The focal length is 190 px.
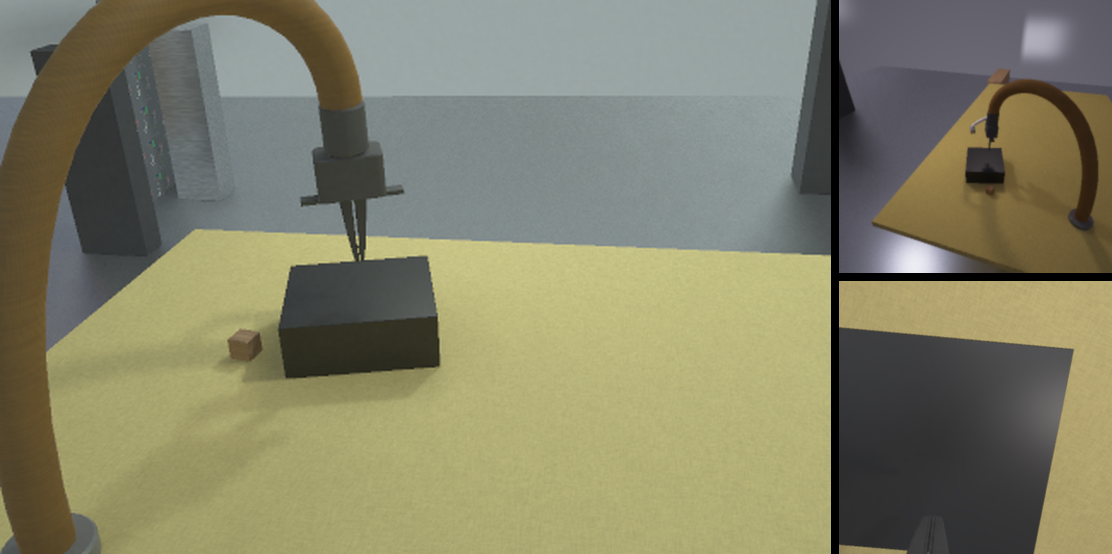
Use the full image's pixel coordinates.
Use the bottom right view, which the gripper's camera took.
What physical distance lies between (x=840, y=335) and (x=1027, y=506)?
8.01 inches

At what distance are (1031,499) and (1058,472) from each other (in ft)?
0.331

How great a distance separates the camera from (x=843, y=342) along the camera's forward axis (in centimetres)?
12.9

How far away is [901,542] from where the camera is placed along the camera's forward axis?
0.163 m

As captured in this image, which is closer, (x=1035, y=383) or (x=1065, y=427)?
(x=1035, y=383)

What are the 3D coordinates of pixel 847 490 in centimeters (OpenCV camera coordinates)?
(-10.9, 6.2, 14.8)

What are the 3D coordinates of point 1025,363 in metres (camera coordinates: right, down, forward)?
(0.036, -0.040, 0.152)

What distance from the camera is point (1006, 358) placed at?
15.0 cm

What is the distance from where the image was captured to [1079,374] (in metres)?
0.240

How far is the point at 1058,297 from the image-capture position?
0.728 ft

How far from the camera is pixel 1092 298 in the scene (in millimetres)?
228

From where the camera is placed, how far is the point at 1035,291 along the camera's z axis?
0.712ft

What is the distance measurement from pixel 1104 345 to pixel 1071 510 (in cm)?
20.3

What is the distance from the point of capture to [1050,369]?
0.513 feet

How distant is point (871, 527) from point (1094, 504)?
0.267 meters
